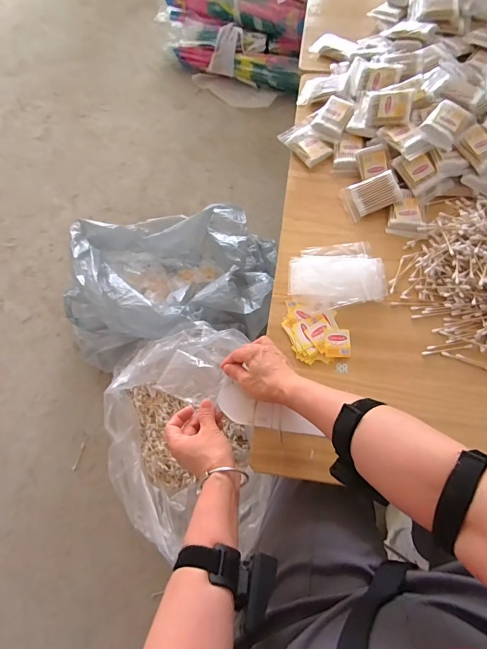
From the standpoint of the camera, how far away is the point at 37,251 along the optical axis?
1.243m

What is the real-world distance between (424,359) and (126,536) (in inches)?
32.54

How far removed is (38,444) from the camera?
39.83 inches

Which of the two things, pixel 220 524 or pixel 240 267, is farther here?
pixel 240 267

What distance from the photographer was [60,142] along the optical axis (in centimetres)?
137.3

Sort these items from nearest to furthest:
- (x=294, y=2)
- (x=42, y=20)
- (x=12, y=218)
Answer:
(x=294, y=2), (x=12, y=218), (x=42, y=20)

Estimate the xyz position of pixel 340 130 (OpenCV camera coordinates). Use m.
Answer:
(0.166, -0.328, 0.616)

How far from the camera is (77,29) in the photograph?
159.4 cm

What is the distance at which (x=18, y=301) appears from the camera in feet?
3.887

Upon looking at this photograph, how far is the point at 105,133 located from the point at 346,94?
3.496 ft

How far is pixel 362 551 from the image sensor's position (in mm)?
425

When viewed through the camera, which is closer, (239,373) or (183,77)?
(239,373)

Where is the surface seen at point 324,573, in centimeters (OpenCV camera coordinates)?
(9.4, 28.7, 41.3)

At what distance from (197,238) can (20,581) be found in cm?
98.7

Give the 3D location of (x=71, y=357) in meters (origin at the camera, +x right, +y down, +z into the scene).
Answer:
(-0.509, 0.099, 1.086)

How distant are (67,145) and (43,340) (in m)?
0.753

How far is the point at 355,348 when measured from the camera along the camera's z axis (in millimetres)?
512

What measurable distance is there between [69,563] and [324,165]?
1.077 meters

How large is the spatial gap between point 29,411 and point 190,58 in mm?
1310

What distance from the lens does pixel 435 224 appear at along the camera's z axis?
532 mm

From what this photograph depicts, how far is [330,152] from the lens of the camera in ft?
2.044

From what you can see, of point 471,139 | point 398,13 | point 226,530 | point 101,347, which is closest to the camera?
point 226,530
